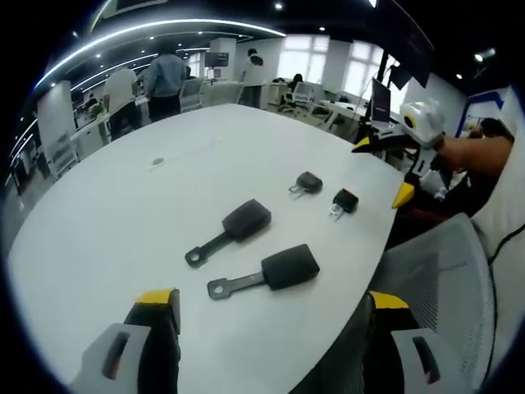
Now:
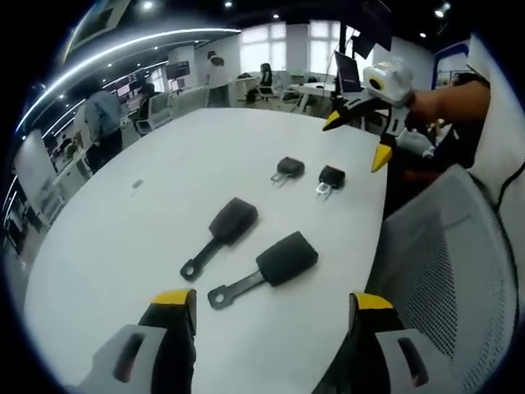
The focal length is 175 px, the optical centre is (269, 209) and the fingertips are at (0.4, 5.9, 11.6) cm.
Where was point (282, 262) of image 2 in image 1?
[285, 269]
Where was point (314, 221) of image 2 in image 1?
[322, 238]
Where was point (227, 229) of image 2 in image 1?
[240, 226]
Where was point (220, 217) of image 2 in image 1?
[235, 214]
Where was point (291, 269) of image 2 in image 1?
[292, 277]
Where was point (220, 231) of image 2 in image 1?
[232, 227]
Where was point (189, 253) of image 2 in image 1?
[198, 241]
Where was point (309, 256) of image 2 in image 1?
[311, 269]
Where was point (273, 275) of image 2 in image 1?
[274, 279]
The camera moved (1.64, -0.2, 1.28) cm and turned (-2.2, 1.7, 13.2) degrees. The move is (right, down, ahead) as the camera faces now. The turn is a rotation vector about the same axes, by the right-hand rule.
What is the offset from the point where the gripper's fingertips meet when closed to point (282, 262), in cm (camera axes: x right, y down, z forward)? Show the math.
Same point in image 1: (285, 269)
Lens distortion: too large to triangulate
Estimated depth ≈ 21.2 cm
Right of the camera ≈ 1.6 cm
Down from the camera ≈ 6.7 cm
Offset = (right, down, depth) - fingertips = (1.6, 6.7, 21.2) - (0.4, 5.9, 11.6) = (1.2, 0.8, 9.6) cm
Between the fingers? no
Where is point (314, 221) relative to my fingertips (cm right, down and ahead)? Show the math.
Same point in image 1: (322, 238)
Lens distortion: small
Without the rotation = (322, 238) rotated by (2.2, -1.7, -13.2) degrees = (321, 219)
Parallax in x = 321 - 314 = 7 px, too small to triangulate
Estimated depth ≈ 28.6 cm
Right of the camera ≈ 7.6 cm
Down from the camera ≈ 2.0 cm
Offset = (right, down, depth) - fingertips = (7.6, 2.0, 28.6) - (0.4, 5.9, 11.6) = (7.2, -3.9, 17.0) cm
Between the fingers? no
